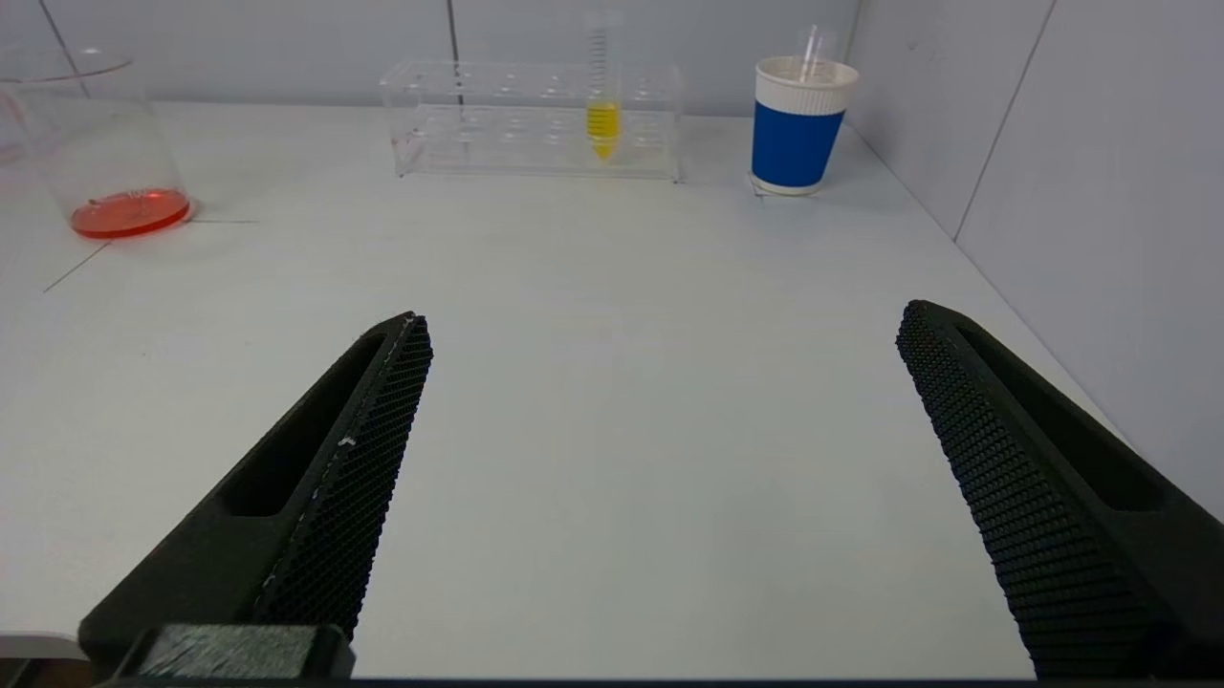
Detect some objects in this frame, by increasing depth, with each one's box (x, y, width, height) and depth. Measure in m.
clear plastic cup: [0, 49, 192, 190], 0.377 m
blue paper cup: [751, 56, 108, 139], 0.462 m
test tube with yellow liquid: [585, 11, 36, 150], 0.500 m
clear test tube rack: [381, 61, 302, 122], 0.542 m
clear plastic tube: [795, 25, 44, 57], 0.635 m

